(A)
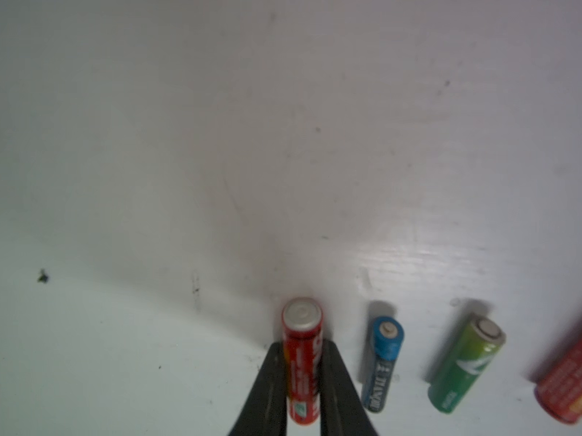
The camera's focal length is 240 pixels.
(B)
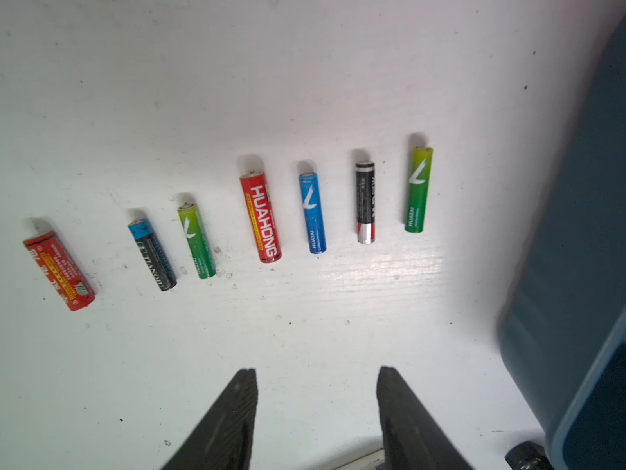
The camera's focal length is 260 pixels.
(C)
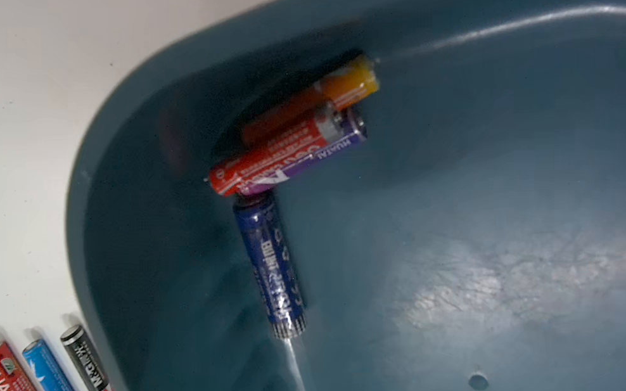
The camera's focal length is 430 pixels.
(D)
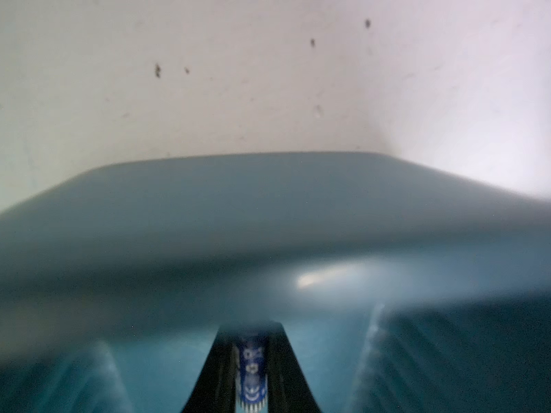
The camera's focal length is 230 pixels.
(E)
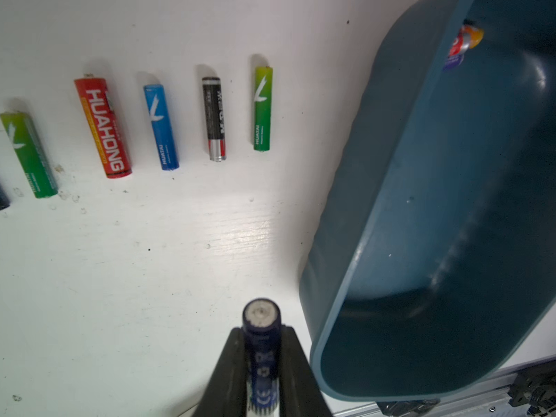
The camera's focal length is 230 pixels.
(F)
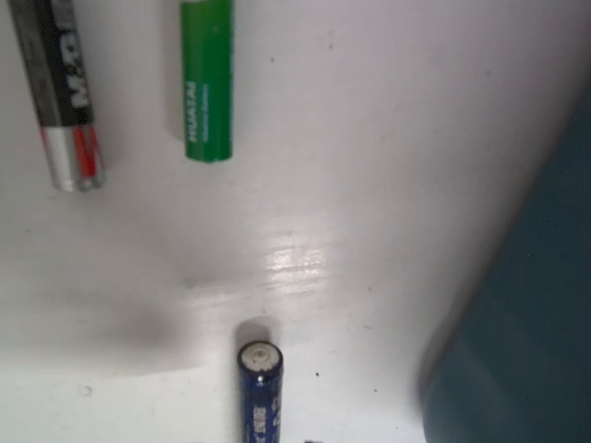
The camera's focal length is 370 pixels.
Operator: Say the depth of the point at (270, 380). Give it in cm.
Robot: The distance between the lens and the point at (270, 380) is 9.9 centimeters.
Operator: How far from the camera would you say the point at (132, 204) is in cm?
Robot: The scene depth at the point at (132, 204) is 8.3 centimeters.
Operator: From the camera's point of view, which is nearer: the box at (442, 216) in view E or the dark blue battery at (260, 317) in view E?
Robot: Out of the box at (442, 216) in view E and the dark blue battery at (260, 317) in view E, closest to the camera is the dark blue battery.
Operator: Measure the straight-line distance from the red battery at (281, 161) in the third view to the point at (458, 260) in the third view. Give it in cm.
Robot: A straight line from the red battery at (281, 161) in the third view to the point at (458, 260) in the third view would be 6.4 centimeters long.
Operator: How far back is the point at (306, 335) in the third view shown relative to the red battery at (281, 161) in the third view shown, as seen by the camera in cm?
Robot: From the viewpoint, the point at (306, 335) in the third view shown is farther than the red battery at (281, 161) in the third view shown by approximately 3.8 centimeters.
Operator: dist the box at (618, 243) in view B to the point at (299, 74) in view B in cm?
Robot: The Euclidean distance from the box at (618, 243) in view B to the point at (299, 74) in view B measures 15.4 centimeters.
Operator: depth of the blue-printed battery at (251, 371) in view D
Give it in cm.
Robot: In camera coordinates, the blue-printed battery at (251, 371) in view D has a depth of 8.2 centimeters.
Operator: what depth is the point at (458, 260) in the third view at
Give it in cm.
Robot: The estimated depth of the point at (458, 260) in the third view from the camera is 14.2 centimeters.
